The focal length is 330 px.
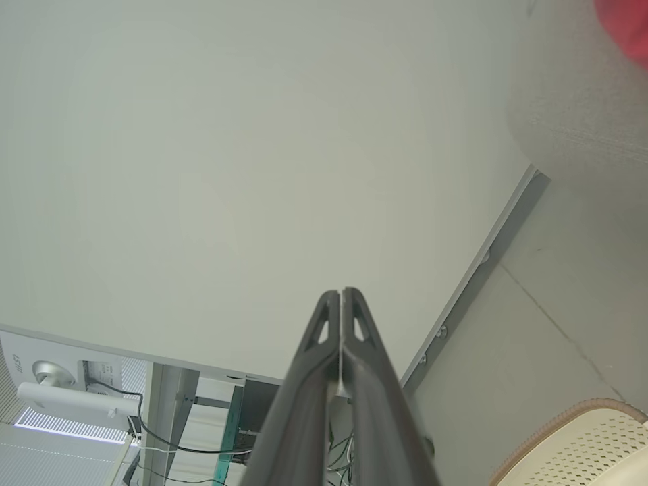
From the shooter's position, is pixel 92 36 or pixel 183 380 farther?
pixel 183 380

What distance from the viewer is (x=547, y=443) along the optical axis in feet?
1.274

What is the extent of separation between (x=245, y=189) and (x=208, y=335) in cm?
39.0

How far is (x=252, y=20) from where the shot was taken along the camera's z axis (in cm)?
56.0

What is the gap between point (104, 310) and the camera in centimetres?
77.0

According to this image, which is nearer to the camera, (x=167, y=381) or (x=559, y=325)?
(x=559, y=325)

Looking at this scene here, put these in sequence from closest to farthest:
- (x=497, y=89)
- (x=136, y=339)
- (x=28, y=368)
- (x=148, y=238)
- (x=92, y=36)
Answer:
(x=92, y=36), (x=497, y=89), (x=148, y=238), (x=136, y=339), (x=28, y=368)

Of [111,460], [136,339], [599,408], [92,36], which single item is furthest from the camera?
[111,460]

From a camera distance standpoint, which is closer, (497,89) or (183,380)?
(497,89)

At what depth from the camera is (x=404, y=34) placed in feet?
1.895

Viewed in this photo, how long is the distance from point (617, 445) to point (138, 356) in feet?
3.161

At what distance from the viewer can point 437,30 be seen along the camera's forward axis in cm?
57.7

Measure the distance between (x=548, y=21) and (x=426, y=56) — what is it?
1.057 ft

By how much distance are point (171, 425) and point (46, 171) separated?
34.19 inches

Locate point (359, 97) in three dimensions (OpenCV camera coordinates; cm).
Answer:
(6.5, -26.1, 61.4)

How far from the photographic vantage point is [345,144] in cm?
64.6

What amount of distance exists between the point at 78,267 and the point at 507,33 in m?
0.956

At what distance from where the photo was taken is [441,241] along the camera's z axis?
2.430 feet

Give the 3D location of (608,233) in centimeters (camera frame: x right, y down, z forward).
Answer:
(49.2, -1.8, 54.1)

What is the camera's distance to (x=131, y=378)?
1.177 m

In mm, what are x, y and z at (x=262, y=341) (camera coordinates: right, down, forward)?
(-157, 254, 832)

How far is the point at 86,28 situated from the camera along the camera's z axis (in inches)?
21.40

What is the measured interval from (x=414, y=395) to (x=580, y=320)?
567 millimetres
